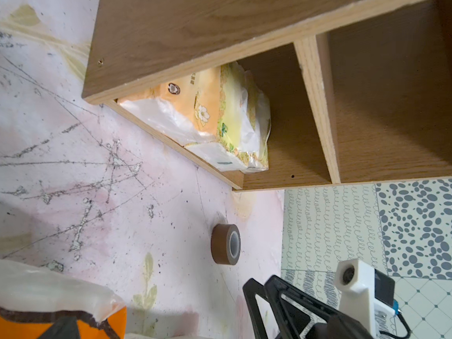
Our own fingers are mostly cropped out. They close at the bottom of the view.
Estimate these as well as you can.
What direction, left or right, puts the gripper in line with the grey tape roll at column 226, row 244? It's right for the grey tape roll at column 226, row 244.
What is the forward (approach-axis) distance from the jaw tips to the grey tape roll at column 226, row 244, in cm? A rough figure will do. The grey tape roll at column 226, row 244: 24 cm.
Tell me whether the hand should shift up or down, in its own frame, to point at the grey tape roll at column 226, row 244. Shift down.
